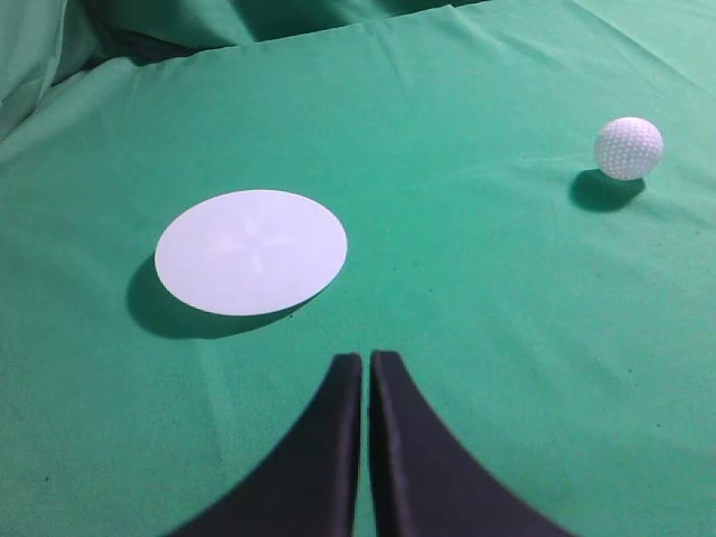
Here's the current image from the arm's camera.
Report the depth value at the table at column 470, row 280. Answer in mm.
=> Its depth is about 314 mm.
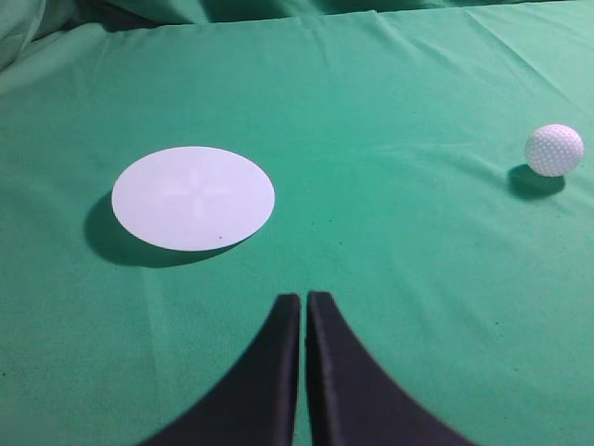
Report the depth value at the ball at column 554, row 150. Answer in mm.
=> Its depth is about 336 mm.
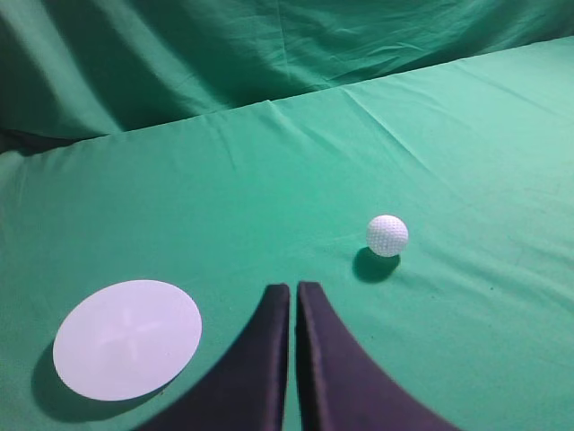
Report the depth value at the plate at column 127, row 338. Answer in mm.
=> Its depth is about 378 mm.
